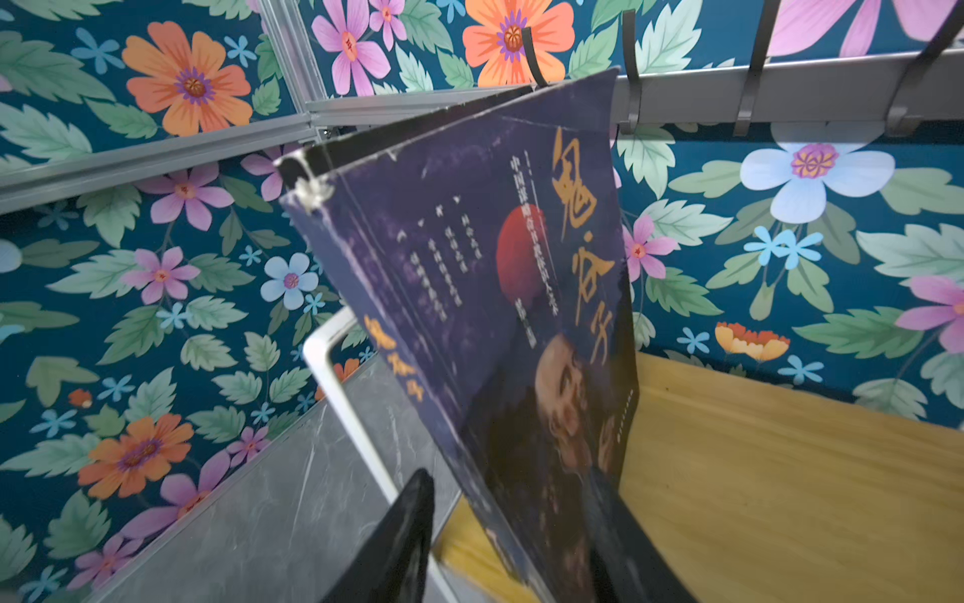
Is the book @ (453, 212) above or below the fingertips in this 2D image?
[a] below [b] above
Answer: [b] above
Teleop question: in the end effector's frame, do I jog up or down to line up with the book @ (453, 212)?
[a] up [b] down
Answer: [a] up
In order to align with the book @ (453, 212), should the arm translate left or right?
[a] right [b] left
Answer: [b] left
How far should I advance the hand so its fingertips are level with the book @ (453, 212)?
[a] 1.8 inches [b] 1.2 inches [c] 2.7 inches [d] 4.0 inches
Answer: [a] 1.8 inches
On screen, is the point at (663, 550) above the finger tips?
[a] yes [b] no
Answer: [b] no
